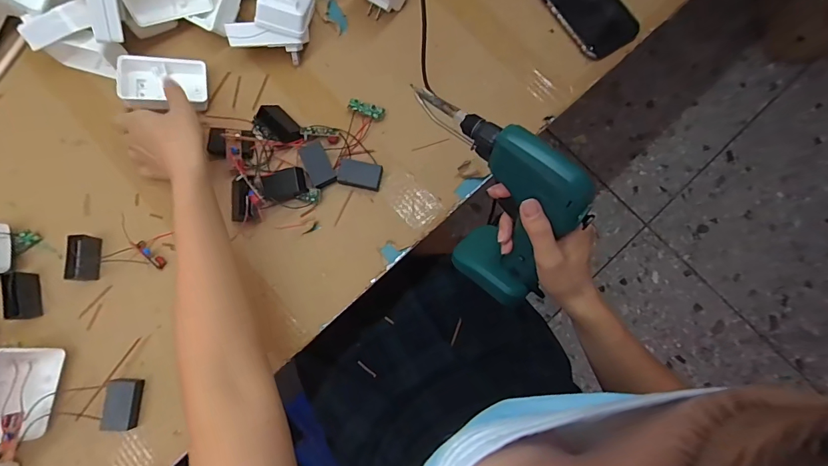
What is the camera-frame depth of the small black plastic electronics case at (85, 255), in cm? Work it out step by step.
Edge pixels: (82, 234), (82, 280)
Real size across the line of sight ≈ 5.2 cm
Apparent size = 280 - 234 = 46 px
Focal length ≈ 410 px
Depth = focal length * real size / apparent size = 410 * 5.2 / 46 = 46.3 cm
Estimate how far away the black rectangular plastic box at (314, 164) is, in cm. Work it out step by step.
Edge pixels: (306, 142), (328, 185)
Real size across the line of sight ≈ 5.7 cm
Apparent size = sqrt((328 - 306)^2 + (185 - 142)^2) = 48 px
Depth = focal length * real size / apparent size = 410 * 5.7 / 48 = 48.7 cm
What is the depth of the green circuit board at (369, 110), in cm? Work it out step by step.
Edge pixels: (348, 102), (384, 116)
Real size across the line of sight ≈ 4.8 cm
Apparent size = sqrt((384 - 348)^2 + (116 - 102)^2) = 39 px
Depth = focal length * real size / apparent size = 410 * 4.8 / 39 = 50.5 cm
